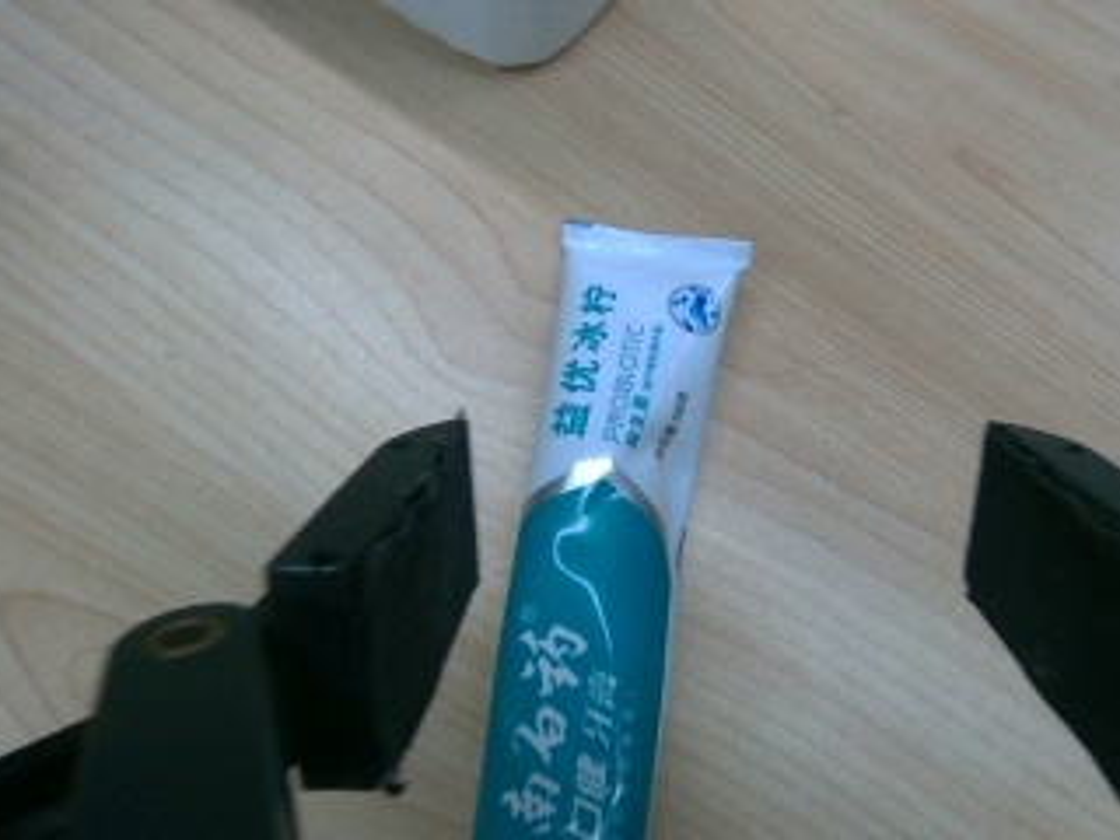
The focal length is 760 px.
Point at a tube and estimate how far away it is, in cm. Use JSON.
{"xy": [649, 285], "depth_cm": 17.4}
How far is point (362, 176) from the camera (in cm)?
19.1
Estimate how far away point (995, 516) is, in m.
0.09
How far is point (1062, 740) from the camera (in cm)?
17.5
